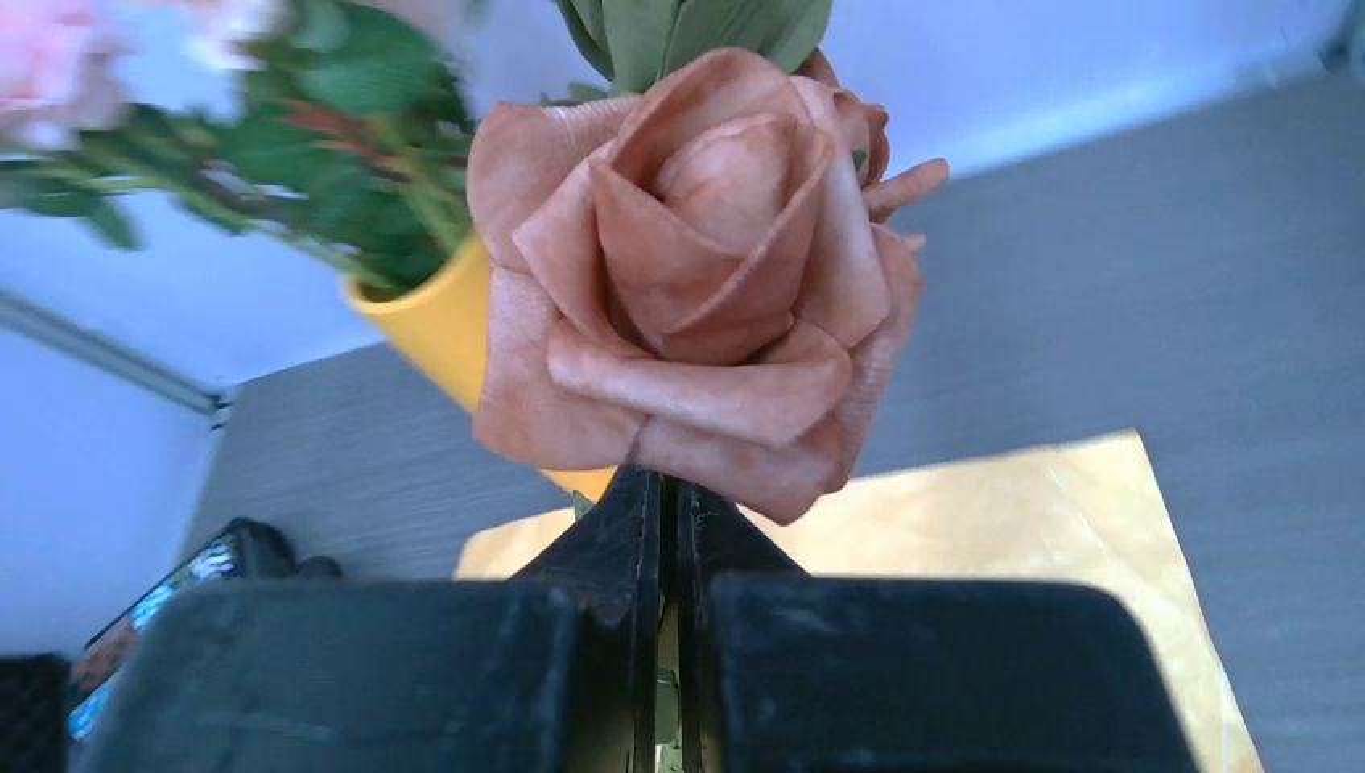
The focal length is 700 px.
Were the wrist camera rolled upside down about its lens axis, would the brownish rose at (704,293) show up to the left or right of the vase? left
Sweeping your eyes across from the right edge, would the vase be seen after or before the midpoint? after
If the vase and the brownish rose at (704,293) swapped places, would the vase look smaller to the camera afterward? no
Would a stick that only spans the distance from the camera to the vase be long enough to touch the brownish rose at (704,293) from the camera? yes
